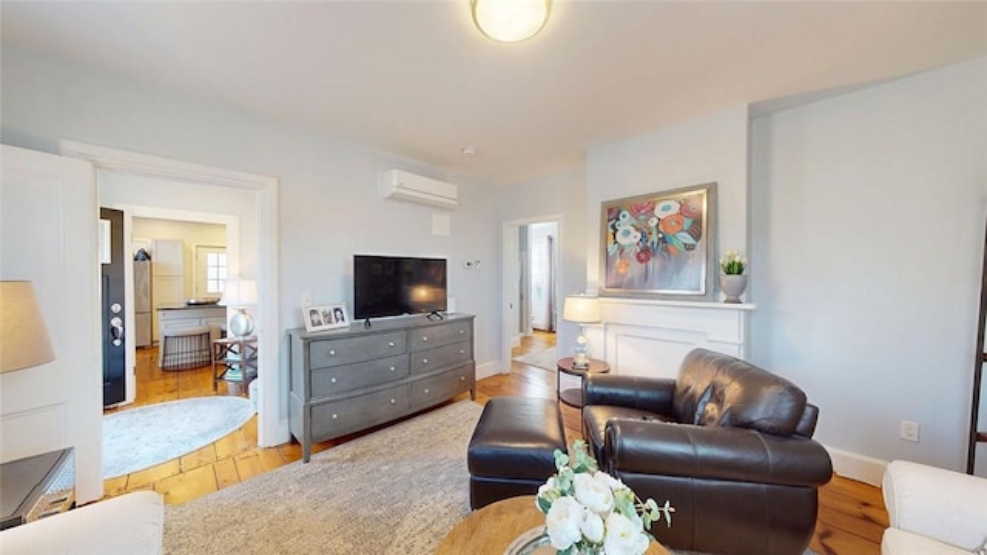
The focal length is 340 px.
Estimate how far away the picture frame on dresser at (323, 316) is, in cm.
279.1
